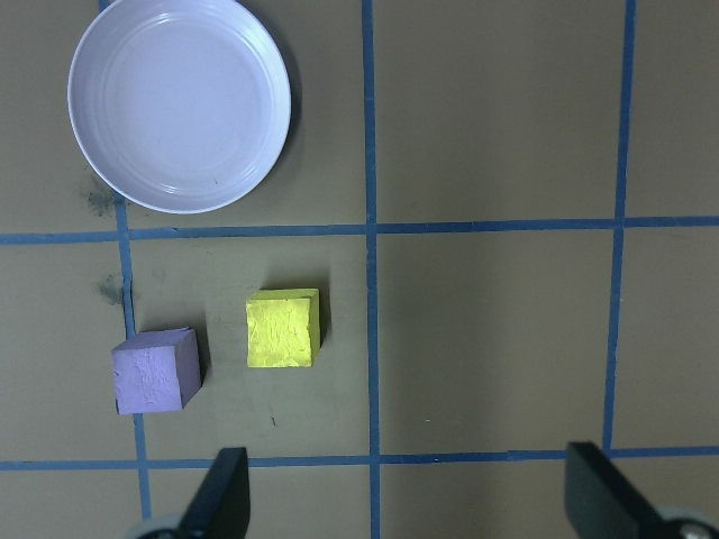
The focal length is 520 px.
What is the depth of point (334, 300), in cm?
51.5
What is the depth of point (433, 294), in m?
0.514
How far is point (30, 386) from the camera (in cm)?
52.5
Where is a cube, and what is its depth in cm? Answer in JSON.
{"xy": [283, 317], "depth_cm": 45.8}
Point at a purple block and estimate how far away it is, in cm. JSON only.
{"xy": [155, 364], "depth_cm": 46.2}
